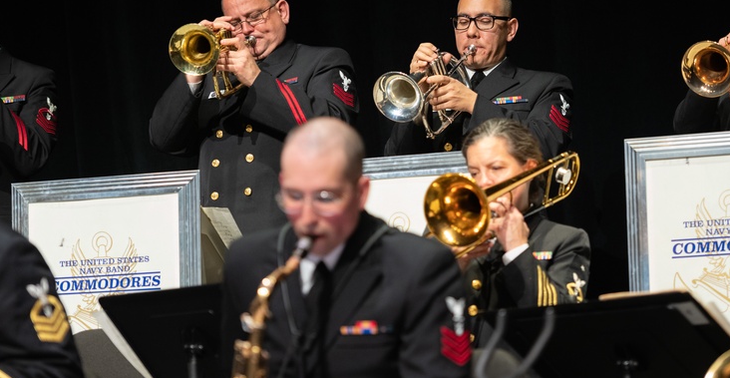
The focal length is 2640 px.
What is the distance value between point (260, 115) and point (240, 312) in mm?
4118

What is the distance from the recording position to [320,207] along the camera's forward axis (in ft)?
21.0

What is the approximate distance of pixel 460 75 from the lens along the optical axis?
1175 cm

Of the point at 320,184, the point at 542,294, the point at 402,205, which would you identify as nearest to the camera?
the point at 320,184

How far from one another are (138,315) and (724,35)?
5.08m

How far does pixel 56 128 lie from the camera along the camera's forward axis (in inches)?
498

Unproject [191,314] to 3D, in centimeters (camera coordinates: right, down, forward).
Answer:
(-53, 39, 815)

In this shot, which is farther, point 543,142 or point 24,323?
point 543,142

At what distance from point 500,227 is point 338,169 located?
261 cm

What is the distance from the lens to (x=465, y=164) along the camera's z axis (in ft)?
33.4

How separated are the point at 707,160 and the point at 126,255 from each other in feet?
8.36

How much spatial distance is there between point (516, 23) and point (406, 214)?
2053 millimetres

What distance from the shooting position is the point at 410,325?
650cm

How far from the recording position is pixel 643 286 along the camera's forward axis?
32.3ft

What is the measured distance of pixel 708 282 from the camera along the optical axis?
31.9ft

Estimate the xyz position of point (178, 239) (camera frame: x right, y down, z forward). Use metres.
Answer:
(-0.76, 0.21, 10.73)

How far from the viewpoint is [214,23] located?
11.3 m

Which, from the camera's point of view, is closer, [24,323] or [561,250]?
[24,323]

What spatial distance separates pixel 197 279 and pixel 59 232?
972 mm

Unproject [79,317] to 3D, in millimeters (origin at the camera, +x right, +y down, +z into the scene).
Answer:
(-1191, 536, 11018)

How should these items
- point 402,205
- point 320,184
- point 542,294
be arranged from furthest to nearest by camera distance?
point 402,205 > point 542,294 > point 320,184

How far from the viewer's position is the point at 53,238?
11245mm
